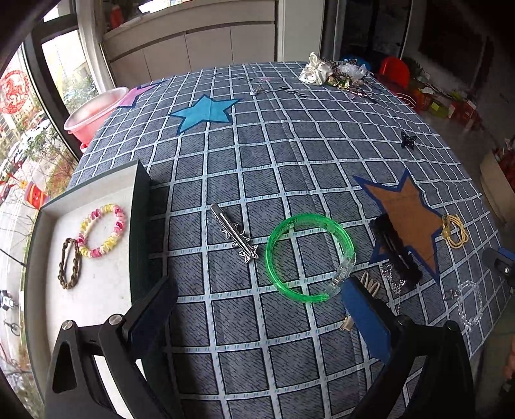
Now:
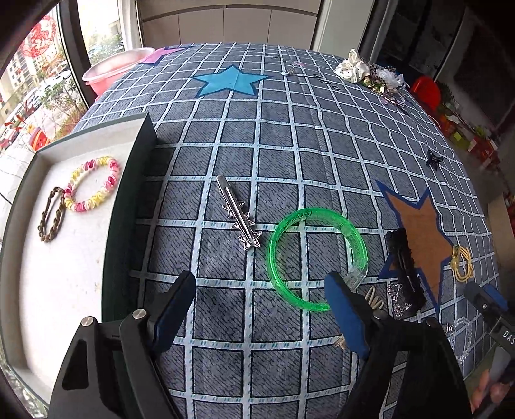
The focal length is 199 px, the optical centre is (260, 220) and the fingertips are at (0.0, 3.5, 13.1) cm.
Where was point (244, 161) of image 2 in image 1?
[231, 187]
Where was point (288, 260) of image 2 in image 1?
[284, 264]
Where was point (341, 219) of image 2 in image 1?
[325, 220]
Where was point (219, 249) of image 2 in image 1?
[224, 266]
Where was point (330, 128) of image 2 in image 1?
[302, 138]
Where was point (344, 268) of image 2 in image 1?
[336, 261]
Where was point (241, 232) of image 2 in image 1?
[240, 248]
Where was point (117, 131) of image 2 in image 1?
[114, 179]
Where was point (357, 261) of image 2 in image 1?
[345, 253]
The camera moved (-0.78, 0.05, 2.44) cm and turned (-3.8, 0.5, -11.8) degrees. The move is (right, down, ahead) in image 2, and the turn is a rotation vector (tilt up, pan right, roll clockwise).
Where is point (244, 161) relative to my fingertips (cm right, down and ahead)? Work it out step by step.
Same point in image 1: (231, 187)
Lens distortion: small
Corrected for the turn = (231, 187) rotated by (3.8, -0.5, 11.8) degrees = (238, 168)
Parallax in y = 168 - 161 = 7 px, too small to triangulate
Estimated depth ≈ 17.6 cm
Right of the camera ≈ -1.4 cm
Down from the camera ≈ -5.4 cm
Offset = (right, down, depth) - fingertips = (-1.4, -5.4, 17.6) - (0.0, 3.5, 13.1) = (-1.4, -8.9, 4.5) cm
Between the fingers? no
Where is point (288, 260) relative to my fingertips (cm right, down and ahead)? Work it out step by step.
Same point in image 1: (284, 264)
Lens distortion: small
Corrected for the turn = (284, 264) rotated by (3.8, -0.5, 11.8) degrees = (274, 254)
Parallax in x = 274 - 288 = -14 px
Pixels from centre = 274 - 260 = 14 px
Depth = (focal length × move right - pixels from centre × move ahead) / parallax = (199 × (-0.78) - 14 × 2.44) / (-14) = (-155.22 - 34.16) / (-14) = -189.38 / (-14) = 13.5 cm
Right of the camera = (x - centre x) × depth / focal length = (288 - 260) × 13.5 / 199 = 1.9 cm
Down from the camera = (y - centre y) × depth / focal length = (260 - 220) × 13.5 / 199 = 2.7 cm
Offset = (right, down, depth) - fingertips = (1.9, 2.7, 13.5) - (0.0, 3.5, 13.1) = (1.9, -0.8, 0.4) cm
Between the fingers? maybe
